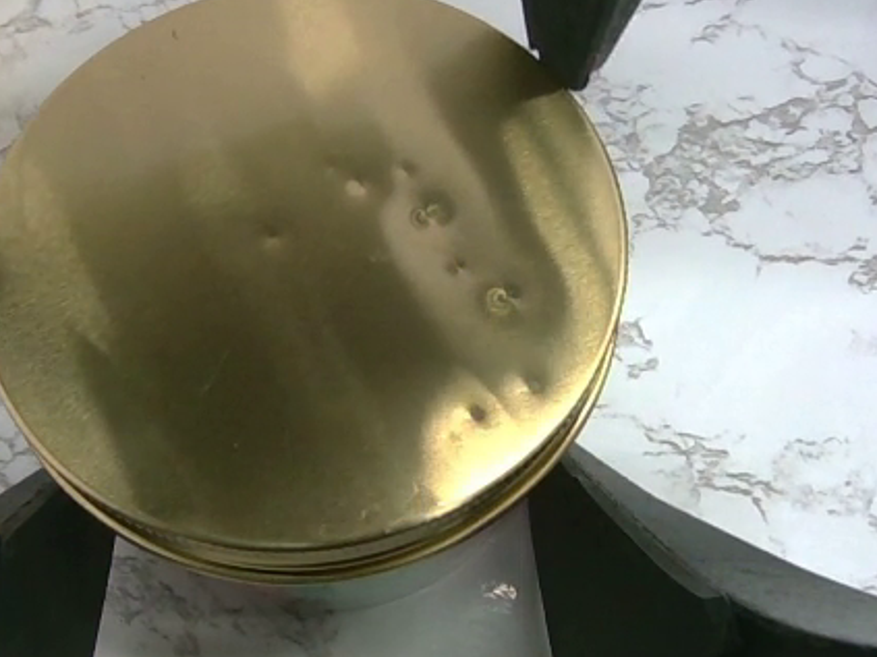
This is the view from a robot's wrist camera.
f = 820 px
What's the round gold lid near <301, 253>'s width? Tell me briefly.
Width-wise, the round gold lid near <301, 253> comes in at 3.1 inches.

Report the depth value at the round gold lid near <301, 253>. Tell me briefly.
The camera sees the round gold lid near <301, 253> at a depth of 3.9 inches.

